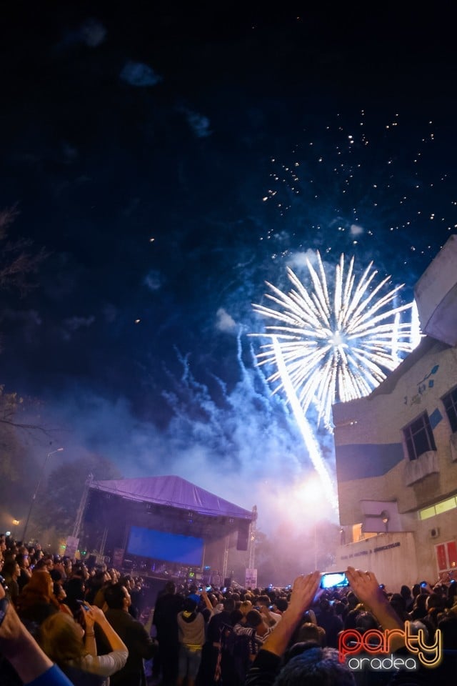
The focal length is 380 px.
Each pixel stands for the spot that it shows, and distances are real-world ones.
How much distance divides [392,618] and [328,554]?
3114 inches

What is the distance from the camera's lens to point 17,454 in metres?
50.7

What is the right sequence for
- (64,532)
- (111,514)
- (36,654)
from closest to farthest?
1. (36,654)
2. (111,514)
3. (64,532)

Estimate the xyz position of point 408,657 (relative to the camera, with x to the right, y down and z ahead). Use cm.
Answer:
(129, 225, 273)

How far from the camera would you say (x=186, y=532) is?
3997 cm

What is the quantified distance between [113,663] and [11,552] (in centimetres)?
758

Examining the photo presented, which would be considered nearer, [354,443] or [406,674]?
[406,674]

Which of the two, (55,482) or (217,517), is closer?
(217,517)

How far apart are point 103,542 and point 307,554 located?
46.1 meters

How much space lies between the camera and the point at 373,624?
4.56 m

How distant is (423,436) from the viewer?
68.4 ft

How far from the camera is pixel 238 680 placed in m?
6.98

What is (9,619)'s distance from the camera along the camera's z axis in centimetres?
136

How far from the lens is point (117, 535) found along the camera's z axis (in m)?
37.2

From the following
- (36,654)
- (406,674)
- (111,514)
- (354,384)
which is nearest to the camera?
(36,654)

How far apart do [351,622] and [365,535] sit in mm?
24134

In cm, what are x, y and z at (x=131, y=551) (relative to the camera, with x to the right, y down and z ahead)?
(-935, 1996, 3659)

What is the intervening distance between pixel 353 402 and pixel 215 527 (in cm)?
2282

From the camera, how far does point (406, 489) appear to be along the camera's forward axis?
21734 mm

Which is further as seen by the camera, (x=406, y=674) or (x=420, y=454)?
(x=420, y=454)

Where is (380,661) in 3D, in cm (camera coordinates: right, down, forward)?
(113, 235, 282)

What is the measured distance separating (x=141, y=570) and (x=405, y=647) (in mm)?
40320

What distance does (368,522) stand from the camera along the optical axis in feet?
71.9
